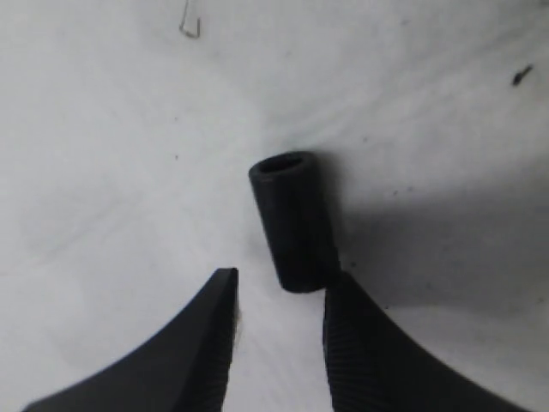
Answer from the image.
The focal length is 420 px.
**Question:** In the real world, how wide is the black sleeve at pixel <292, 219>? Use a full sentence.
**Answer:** In reality, the black sleeve at pixel <292, 219> is 0.7 inches wide.

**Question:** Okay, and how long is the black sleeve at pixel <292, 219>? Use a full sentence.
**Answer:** End to end, the black sleeve at pixel <292, 219> spans about 1.5 inches.

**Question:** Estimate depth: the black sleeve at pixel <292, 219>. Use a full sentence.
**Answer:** Relative to the camera, the black sleeve at pixel <292, 219> sits at a depth of 4.2 inches.

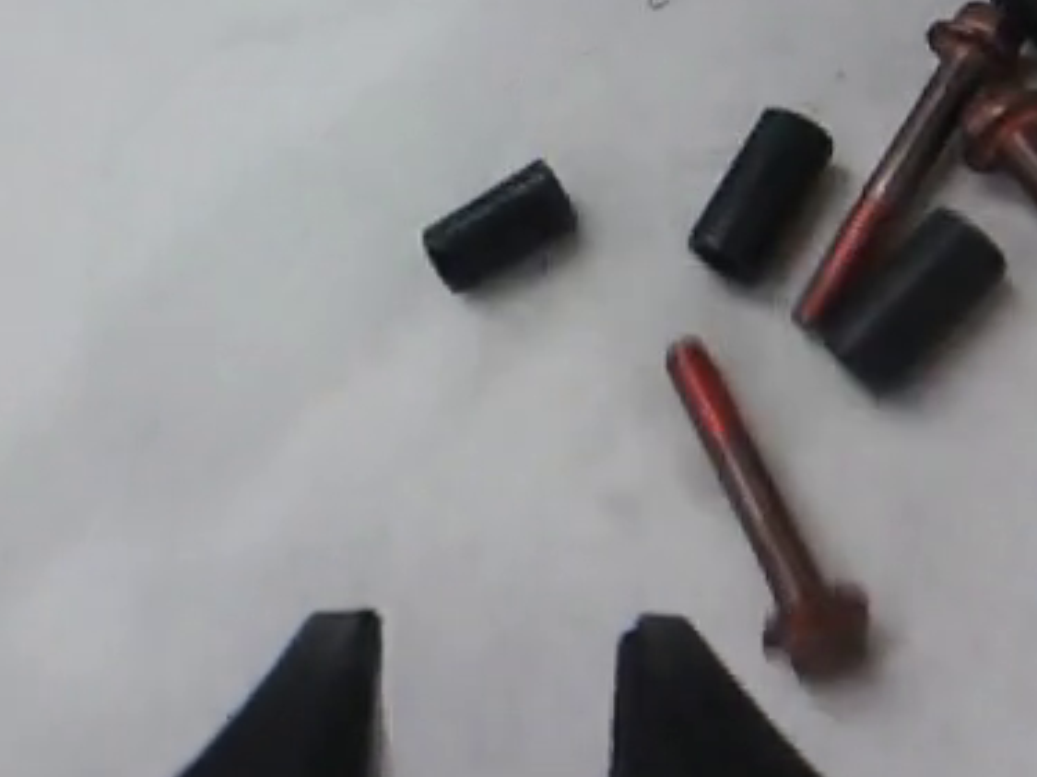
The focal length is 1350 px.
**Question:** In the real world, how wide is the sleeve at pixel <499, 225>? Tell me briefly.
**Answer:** In reality, the sleeve at pixel <499, 225> is 0.7 inches wide.

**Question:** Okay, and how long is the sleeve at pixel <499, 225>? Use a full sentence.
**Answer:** End to end, the sleeve at pixel <499, 225> spans about 1.4 inches.

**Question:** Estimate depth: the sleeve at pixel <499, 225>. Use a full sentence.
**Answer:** Relative to the camera, the sleeve at pixel <499, 225> sits at a depth of 12.4 inches.

